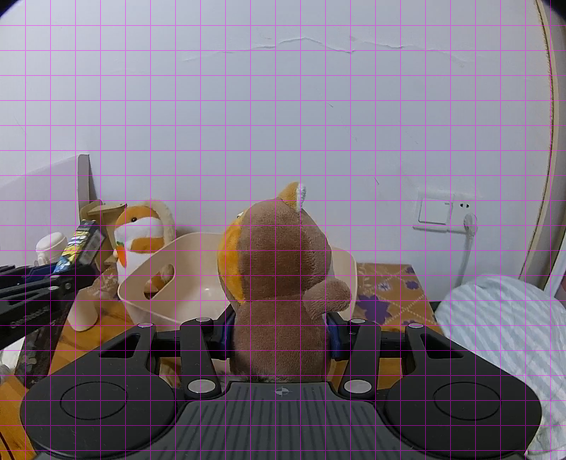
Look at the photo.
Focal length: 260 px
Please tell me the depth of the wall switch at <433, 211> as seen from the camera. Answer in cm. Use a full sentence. Seen from the camera, the wall switch at <433, 211> lies at a depth of 49.2 cm.
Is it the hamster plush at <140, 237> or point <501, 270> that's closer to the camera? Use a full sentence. Out of the hamster plush at <140, 237> and point <501, 270>, closest to the camera is the hamster plush at <140, 237>.
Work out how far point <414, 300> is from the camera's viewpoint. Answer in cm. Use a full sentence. The range from the camera to point <414, 300> is 44.6 cm.
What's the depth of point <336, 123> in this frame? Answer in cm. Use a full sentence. From where the picture was taken, point <336, 123> is about 44.8 cm away.
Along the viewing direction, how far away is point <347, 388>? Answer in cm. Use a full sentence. The distance from the camera to point <347, 388> is 5.8 cm.
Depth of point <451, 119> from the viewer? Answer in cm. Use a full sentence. Looking through the camera, point <451, 119> is about 40.0 cm away.
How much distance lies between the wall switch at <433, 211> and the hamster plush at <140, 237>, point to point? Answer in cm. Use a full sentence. The distance from the wall switch at <433, 211> to the hamster plush at <140, 237> is 58.6 cm.
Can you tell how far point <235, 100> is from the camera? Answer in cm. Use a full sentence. From the viewpoint of this photo, point <235, 100> is 44.9 cm away.
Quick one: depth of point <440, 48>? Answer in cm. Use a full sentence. The camera is separated from point <440, 48> by 33.3 cm.
